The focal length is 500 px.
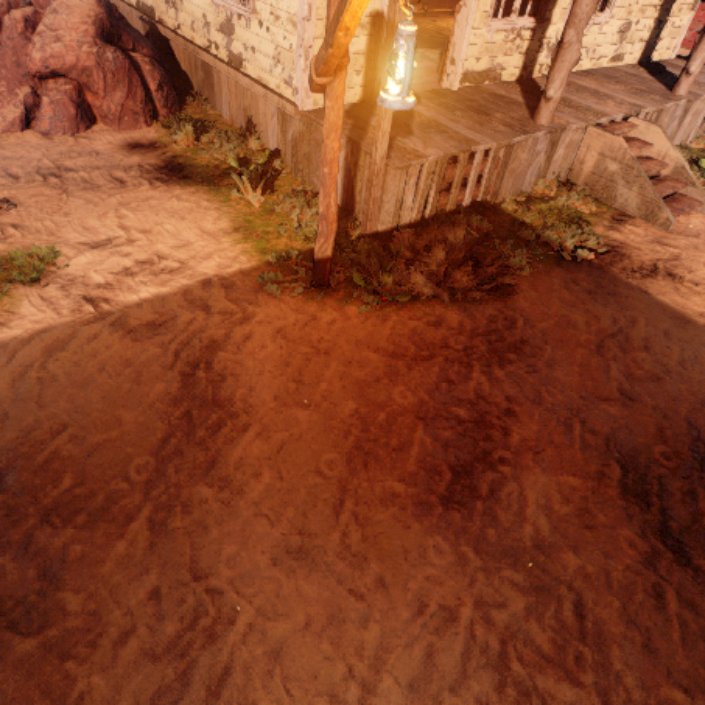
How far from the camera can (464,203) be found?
6957 mm

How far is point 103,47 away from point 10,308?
5.24m

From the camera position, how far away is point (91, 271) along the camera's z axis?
5.27m

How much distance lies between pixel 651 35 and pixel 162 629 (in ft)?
44.0

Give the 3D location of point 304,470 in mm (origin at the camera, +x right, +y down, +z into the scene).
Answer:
(-374, 887, 3805)

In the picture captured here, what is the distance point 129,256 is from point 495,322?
413 centimetres

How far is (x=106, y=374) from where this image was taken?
4256mm

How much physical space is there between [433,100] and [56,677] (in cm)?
789

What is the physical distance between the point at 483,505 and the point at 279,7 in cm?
641

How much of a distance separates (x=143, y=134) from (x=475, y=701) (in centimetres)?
865

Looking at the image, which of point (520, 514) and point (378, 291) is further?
point (378, 291)

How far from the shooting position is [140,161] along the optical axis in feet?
24.1

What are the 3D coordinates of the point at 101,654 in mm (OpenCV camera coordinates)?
(-1406, 1680, 2808)

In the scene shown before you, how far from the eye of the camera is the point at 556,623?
323 cm

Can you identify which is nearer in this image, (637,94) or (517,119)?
(517,119)

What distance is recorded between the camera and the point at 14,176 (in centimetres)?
662

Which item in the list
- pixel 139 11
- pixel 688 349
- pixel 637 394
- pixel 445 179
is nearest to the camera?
pixel 637 394

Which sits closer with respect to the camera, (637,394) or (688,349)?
(637,394)

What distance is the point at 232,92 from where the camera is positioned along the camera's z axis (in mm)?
8332

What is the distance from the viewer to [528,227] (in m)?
6.83

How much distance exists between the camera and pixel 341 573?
3286 millimetres

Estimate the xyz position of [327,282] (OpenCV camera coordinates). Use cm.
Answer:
(-28, -78, 543)

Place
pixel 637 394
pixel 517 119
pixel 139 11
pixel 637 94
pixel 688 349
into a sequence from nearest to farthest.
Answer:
1. pixel 637 394
2. pixel 688 349
3. pixel 517 119
4. pixel 637 94
5. pixel 139 11
